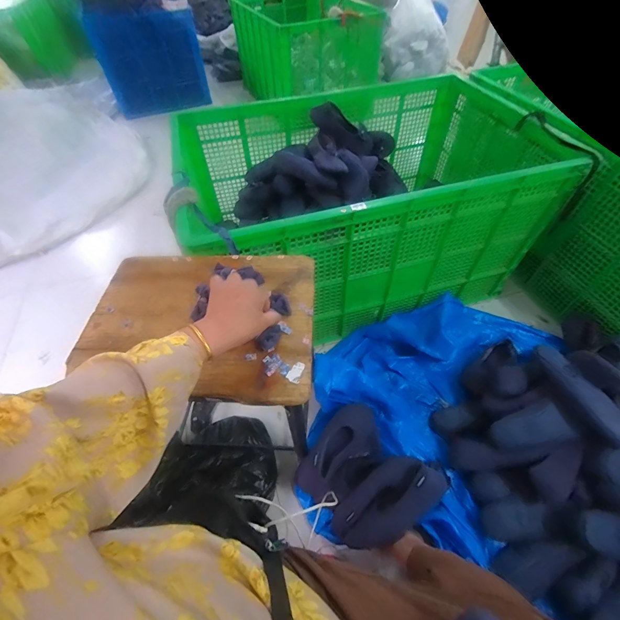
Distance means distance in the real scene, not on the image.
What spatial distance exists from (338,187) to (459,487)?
0.934 meters

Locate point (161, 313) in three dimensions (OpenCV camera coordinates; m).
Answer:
(-0.263, 0.007, 0.556)

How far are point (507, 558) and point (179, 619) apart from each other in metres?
0.848

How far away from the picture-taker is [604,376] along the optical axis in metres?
0.756

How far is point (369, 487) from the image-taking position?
752 mm

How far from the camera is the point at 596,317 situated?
1.023 m

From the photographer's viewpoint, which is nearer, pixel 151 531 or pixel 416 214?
pixel 151 531

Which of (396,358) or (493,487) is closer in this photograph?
(493,487)

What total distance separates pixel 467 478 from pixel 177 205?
0.970 meters

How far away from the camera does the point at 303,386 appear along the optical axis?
45.8 centimetres

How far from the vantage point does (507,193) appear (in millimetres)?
788

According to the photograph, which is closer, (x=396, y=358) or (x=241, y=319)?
(x=241, y=319)

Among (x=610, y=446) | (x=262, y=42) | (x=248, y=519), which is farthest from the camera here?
(x=262, y=42)

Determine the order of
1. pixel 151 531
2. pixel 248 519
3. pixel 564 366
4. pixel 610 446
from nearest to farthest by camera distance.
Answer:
1. pixel 151 531
2. pixel 248 519
3. pixel 610 446
4. pixel 564 366

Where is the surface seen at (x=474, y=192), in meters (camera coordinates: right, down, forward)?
(0.396, -0.282, 0.762)

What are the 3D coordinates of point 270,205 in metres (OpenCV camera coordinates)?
(-0.156, -0.416, 1.250)

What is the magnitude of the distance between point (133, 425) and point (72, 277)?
4.789 feet

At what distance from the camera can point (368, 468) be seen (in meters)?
0.836

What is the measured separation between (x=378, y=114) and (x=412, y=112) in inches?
5.94

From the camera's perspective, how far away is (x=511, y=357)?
0.964 meters

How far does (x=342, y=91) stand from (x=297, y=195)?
380 millimetres

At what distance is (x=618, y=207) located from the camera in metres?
0.873

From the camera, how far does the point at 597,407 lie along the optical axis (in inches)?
28.64
